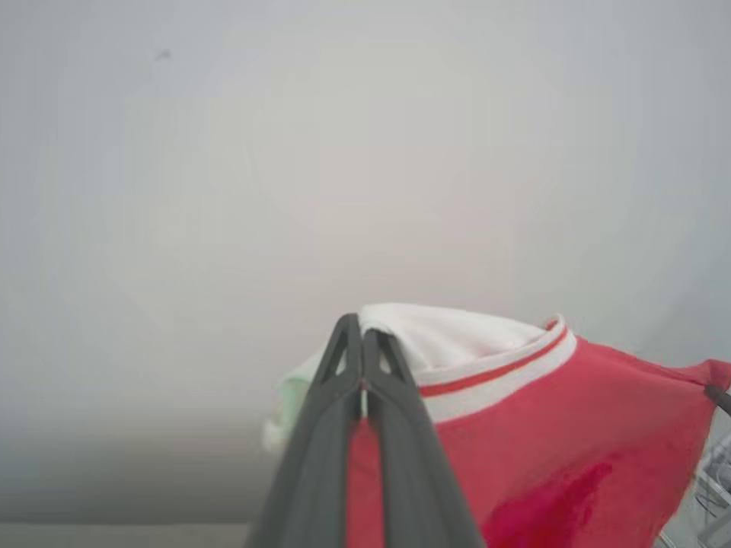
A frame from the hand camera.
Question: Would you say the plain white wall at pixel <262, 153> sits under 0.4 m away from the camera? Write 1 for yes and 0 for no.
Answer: 1

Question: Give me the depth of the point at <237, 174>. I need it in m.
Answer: Maybe 0.289 m.

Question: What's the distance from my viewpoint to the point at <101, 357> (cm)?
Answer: 34.6 cm.

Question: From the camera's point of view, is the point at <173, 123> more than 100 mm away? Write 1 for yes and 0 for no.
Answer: 1

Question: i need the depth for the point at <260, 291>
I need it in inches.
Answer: Estimated at 13.5 in.

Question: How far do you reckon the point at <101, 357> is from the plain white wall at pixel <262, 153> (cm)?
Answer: 24.6 cm

